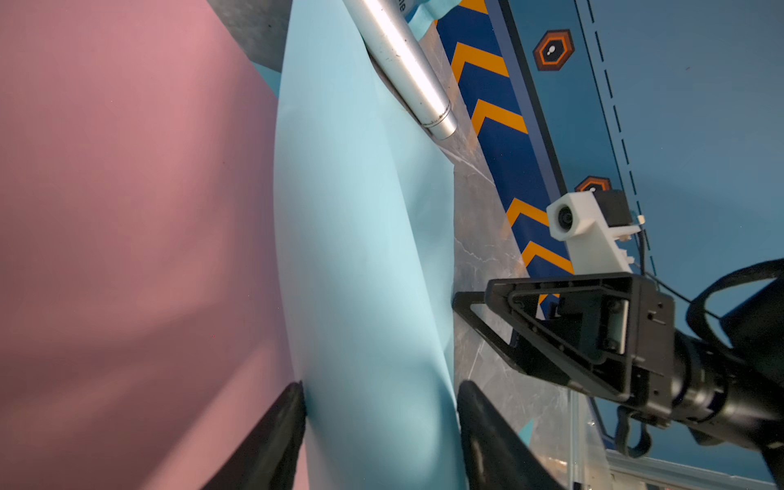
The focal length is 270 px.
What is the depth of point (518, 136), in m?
0.430
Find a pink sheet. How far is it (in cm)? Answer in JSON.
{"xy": [145, 363], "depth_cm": 8.9}
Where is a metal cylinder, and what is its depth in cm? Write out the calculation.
Location: (390, 41)
Opposite edges: (385, 74), (423, 53)
Apparent span = √((423 − 385)² + (74 − 53)²) = 43 px
Actual span ≈ 3.3 cm
Distance = focal length × actual span ÷ apparent span = 270 × 3.3 ÷ 43 = 20.7 cm
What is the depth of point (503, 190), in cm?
48.0
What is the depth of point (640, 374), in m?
0.160
